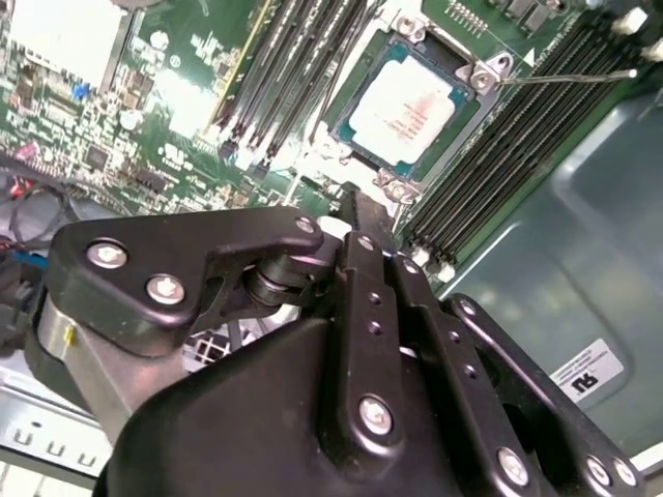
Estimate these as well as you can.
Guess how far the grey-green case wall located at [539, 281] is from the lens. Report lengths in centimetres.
20.1 cm
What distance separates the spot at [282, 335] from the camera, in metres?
0.083 m
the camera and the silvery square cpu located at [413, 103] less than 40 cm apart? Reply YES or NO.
YES
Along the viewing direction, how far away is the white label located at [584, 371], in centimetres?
15.6 cm
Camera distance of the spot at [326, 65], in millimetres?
203 mm
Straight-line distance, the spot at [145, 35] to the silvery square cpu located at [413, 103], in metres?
0.137 m
